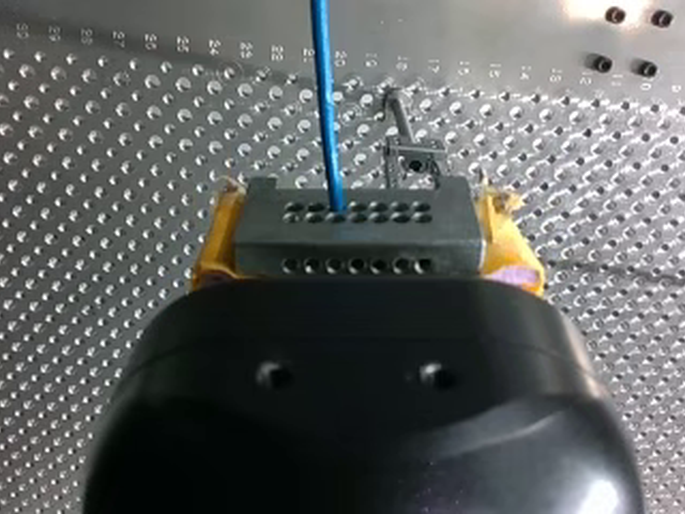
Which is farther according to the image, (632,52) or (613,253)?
(613,253)

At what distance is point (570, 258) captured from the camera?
0.483 metres

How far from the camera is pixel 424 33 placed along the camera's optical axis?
1.333 ft

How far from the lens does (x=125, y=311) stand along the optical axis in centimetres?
50.4

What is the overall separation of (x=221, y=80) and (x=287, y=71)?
0.144 feet

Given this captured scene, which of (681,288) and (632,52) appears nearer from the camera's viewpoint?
(632,52)

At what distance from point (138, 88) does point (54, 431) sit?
322 millimetres

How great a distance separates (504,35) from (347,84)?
0.103 m

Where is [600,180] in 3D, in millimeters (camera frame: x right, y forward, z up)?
(181, 454, 53)

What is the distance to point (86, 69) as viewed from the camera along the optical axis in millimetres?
415

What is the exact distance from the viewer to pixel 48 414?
21.79 inches

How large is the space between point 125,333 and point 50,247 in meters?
0.089

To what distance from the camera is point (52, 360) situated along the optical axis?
20.70 inches

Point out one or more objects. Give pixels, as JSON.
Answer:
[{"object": "grey connector", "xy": [367, 219]}]

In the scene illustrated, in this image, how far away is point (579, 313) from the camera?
507 mm

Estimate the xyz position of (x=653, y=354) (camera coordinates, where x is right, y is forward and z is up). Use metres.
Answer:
(0.253, 0.525, -0.079)

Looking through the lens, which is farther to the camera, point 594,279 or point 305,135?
point 594,279

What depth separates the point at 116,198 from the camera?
0.458 m
